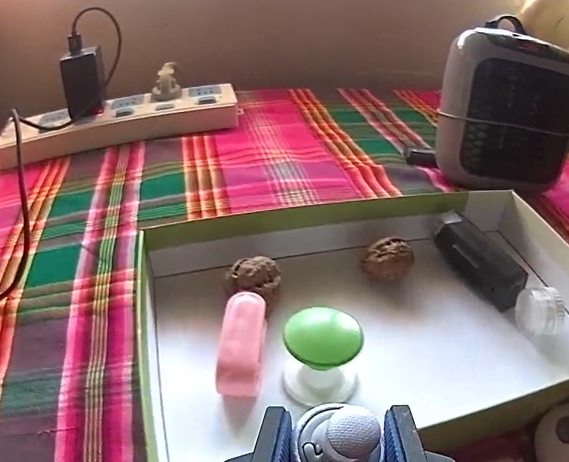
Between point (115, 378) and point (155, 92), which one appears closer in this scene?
point (115, 378)

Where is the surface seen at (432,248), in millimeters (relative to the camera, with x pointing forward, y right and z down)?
(278, 95, 10)

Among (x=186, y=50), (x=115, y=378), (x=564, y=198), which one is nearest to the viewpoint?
(x=115, y=378)

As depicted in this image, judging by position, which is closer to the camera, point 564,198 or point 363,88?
point 564,198

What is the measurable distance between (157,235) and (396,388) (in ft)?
0.48

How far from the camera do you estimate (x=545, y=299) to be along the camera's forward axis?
20.7cm

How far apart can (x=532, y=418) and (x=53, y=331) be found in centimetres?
24.8

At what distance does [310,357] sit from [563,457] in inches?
4.64

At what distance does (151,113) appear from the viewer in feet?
1.35

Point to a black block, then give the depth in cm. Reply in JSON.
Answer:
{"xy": [479, 262], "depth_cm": 23.6}

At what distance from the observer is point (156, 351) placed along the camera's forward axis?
208 mm

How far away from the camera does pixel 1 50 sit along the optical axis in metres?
0.50

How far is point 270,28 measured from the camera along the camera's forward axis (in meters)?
0.56

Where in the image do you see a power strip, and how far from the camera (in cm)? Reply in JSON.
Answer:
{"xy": [117, 126], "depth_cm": 40.8}

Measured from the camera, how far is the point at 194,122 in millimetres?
425

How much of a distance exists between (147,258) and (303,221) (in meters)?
0.09

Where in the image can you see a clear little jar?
[541,309]

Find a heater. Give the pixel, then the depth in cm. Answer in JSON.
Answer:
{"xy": [512, 112], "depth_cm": 30.7}

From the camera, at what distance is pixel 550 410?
164mm

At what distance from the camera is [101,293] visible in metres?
0.25

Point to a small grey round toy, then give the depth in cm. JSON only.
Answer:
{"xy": [340, 452], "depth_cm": 9.2}

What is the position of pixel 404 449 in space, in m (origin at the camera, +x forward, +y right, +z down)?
(0.089, 0.026, 0.048)
